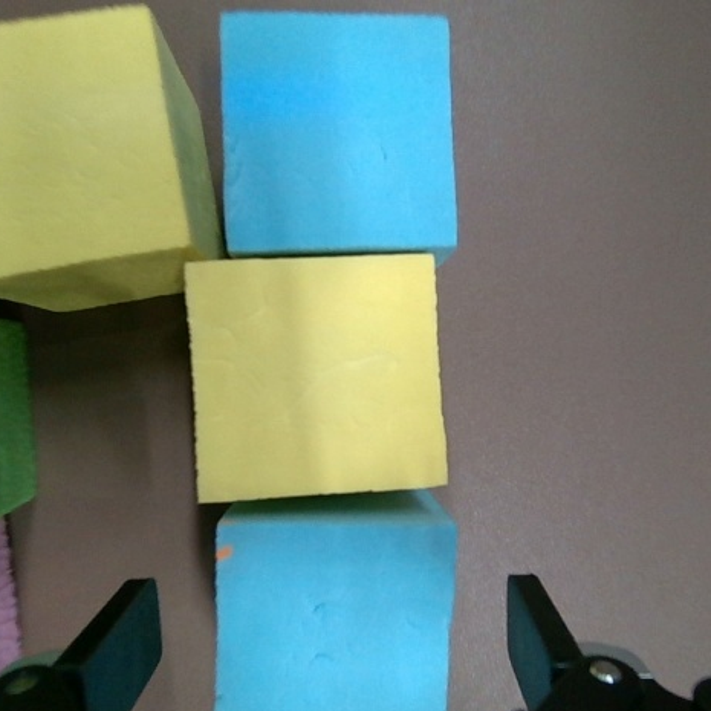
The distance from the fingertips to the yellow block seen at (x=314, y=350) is 6.7 centimeters.
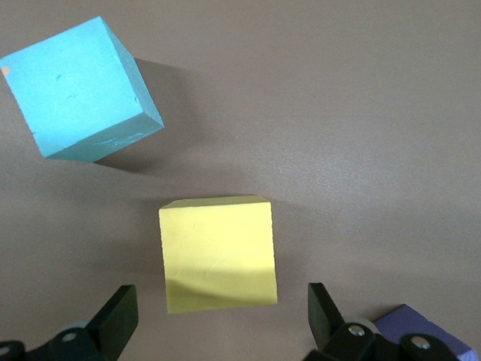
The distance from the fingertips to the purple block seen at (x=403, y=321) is 15.0 centimeters.
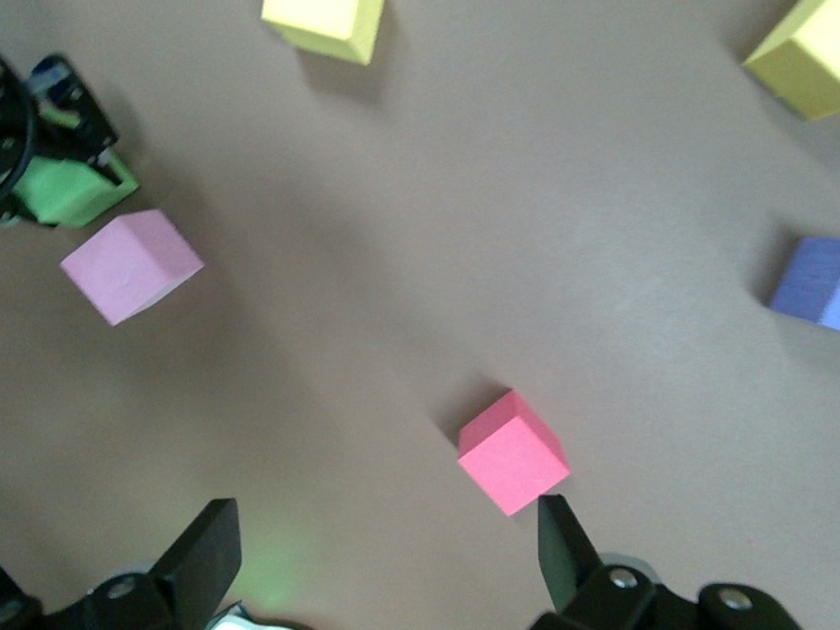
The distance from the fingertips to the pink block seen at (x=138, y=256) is 31.3 centimeters.
